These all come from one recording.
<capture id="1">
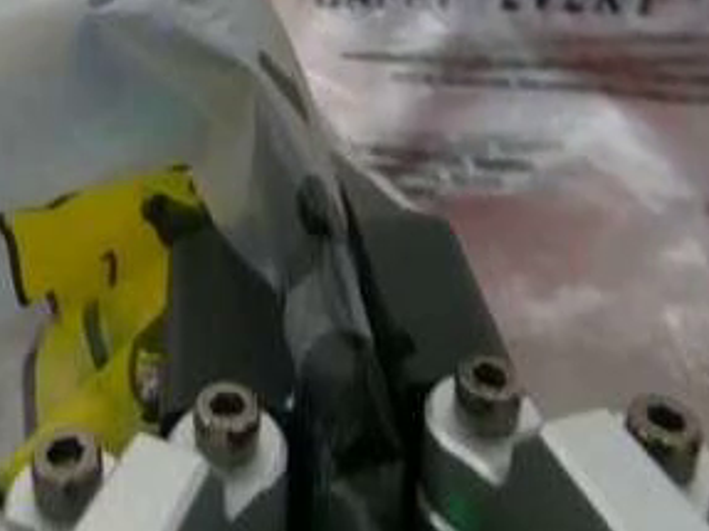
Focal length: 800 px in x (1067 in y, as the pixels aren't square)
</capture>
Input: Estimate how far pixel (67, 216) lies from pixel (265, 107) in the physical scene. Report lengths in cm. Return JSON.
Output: {"estimate_cm": 4.2}
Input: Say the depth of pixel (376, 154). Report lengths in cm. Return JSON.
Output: {"estimate_cm": 38.8}
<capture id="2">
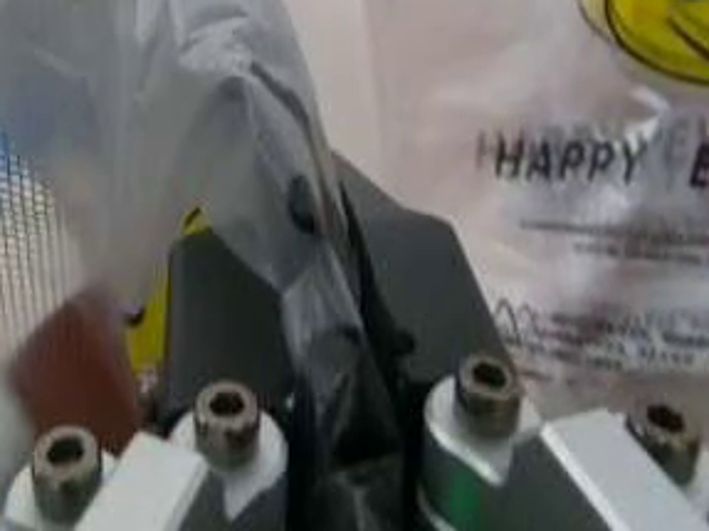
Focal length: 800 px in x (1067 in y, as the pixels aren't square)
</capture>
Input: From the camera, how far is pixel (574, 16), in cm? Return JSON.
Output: {"estimate_cm": 38.9}
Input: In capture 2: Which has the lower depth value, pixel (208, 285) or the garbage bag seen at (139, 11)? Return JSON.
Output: {"estimate": "pixel (208, 285)"}
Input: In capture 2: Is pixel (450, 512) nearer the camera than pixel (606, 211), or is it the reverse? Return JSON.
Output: {"estimate": "pixel (450, 512)"}
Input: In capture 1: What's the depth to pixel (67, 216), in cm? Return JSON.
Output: {"estimate_cm": 13.2}
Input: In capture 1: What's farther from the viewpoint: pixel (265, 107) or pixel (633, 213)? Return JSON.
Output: {"estimate": "pixel (633, 213)"}
